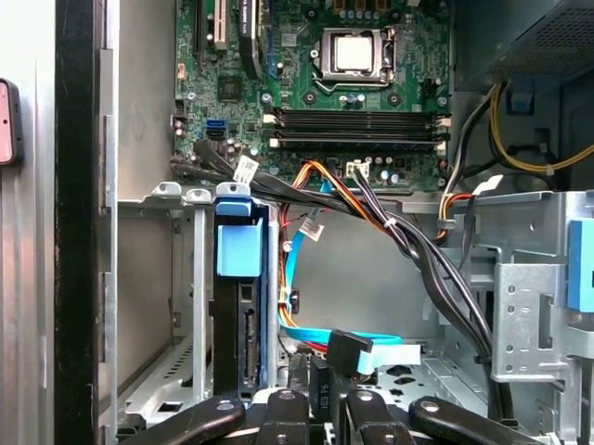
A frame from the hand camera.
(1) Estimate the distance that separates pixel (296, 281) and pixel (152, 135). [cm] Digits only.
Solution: 17.8
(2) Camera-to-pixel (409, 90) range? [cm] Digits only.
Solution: 32.6
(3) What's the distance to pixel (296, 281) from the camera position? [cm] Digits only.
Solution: 34.8
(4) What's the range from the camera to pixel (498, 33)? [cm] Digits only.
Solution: 26.3
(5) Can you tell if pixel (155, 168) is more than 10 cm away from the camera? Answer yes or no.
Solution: Yes
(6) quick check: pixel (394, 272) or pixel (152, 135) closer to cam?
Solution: pixel (152, 135)
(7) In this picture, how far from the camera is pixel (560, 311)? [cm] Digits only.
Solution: 18.4
